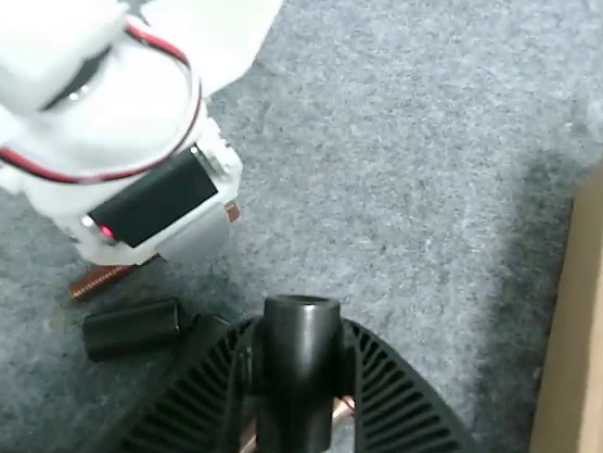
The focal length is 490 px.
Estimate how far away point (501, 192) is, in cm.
23.0
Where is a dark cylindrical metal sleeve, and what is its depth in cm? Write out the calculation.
Location: (146, 326)
Edge pixels: (129, 306), (138, 352)
Size in the image = sqrt((138 - 129)^2 + (352 - 306)^2) = 47 px
Actual size ≈ 1.7 cm
Distance = focal length * actual size / size in the image = 490 * 1.7 / 47 = 17.7 cm
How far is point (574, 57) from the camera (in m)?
0.280
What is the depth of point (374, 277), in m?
0.204
